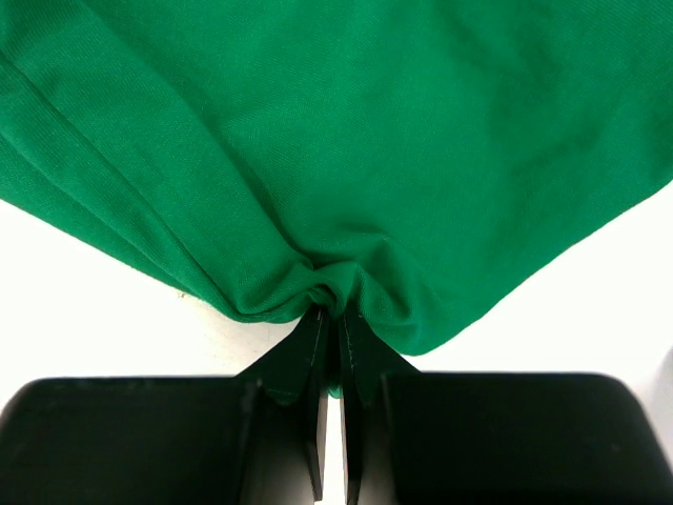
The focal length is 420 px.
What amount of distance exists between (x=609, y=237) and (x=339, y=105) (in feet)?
0.467

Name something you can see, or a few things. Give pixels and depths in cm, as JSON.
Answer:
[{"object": "cloth", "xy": [348, 158], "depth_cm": 13.5}]

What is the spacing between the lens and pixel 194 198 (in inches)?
5.04

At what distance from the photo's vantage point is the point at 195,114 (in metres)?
0.121

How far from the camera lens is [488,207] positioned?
151 millimetres

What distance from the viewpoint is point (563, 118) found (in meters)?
0.141

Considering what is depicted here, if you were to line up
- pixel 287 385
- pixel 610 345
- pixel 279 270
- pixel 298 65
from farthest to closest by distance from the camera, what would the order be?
pixel 610 345 > pixel 279 270 > pixel 298 65 > pixel 287 385

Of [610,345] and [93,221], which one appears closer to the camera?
[93,221]

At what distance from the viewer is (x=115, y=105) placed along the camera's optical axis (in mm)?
115

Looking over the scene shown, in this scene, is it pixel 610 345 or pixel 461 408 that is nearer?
pixel 461 408

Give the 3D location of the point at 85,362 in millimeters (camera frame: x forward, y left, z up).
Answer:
(141, 85, -38)

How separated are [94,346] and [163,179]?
6.4cm

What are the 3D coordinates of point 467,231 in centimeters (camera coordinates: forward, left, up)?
(15.3, -5.0, 0.7)

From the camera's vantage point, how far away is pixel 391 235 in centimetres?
14.9

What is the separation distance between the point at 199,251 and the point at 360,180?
58 millimetres

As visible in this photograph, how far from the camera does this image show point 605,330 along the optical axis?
0.212m

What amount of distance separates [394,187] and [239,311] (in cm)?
7.0

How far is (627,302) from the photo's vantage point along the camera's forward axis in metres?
0.208
